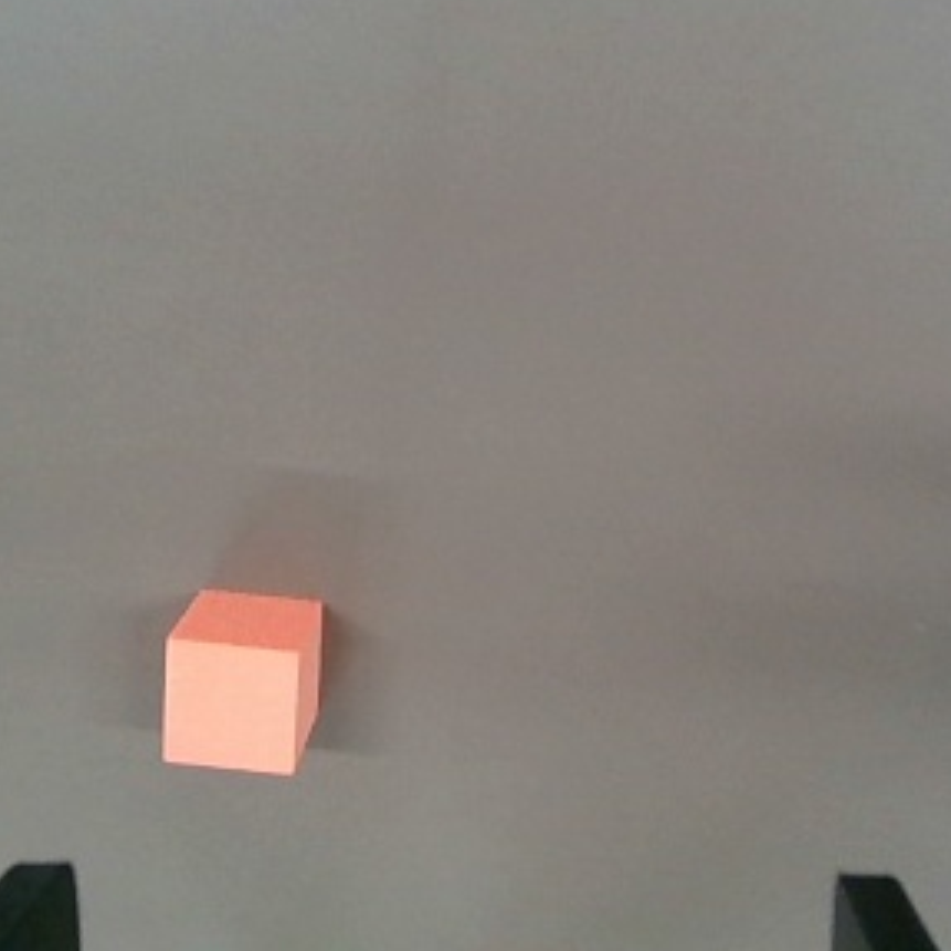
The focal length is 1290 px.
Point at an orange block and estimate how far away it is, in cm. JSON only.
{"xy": [246, 654], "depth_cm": 57.2}
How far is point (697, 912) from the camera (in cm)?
68.0
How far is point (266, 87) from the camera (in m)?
0.562
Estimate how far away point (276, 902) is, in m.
0.679
